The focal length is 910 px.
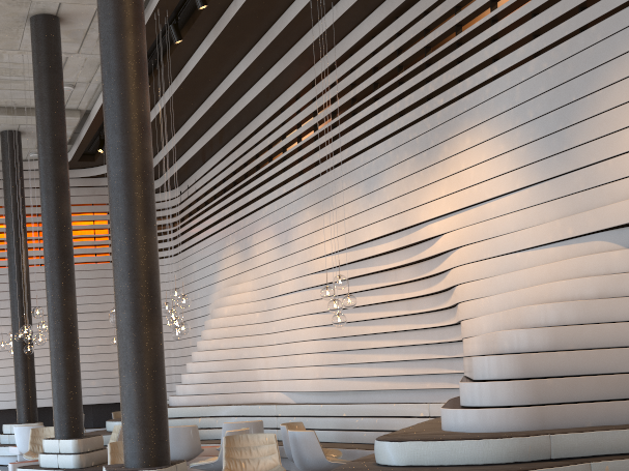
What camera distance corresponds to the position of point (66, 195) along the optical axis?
37.5 ft

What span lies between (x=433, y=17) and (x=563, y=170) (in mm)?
2770

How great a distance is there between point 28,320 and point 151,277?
385 inches

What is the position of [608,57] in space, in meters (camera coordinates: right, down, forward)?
(2.19, -1.30, 7.41)

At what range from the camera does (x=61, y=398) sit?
11.0 m

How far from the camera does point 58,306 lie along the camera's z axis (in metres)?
11.1

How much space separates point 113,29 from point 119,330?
2362mm

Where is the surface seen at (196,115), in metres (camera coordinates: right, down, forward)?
(-1.96, -1.96, 15.43)

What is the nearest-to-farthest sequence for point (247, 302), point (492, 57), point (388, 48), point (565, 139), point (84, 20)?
point (565, 139) < point (492, 57) < point (388, 48) < point (84, 20) < point (247, 302)

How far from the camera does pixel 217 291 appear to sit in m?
16.5

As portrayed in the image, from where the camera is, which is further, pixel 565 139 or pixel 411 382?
pixel 411 382

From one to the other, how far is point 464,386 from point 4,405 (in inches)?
579

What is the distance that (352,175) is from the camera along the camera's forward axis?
11.4 m

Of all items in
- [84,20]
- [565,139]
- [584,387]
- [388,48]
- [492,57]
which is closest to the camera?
[584,387]

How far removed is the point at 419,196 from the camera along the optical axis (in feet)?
32.7

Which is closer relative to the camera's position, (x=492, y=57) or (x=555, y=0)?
(x=555, y=0)

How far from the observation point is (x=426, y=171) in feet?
32.2

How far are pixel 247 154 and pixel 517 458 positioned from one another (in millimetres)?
10139

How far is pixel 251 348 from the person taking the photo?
14.3 meters

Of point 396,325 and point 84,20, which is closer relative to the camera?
point 396,325

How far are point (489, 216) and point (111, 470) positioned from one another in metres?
4.24

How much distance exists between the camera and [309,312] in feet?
41.7

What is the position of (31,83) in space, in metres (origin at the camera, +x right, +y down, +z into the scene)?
(-4.45, -2.39, 14.55)
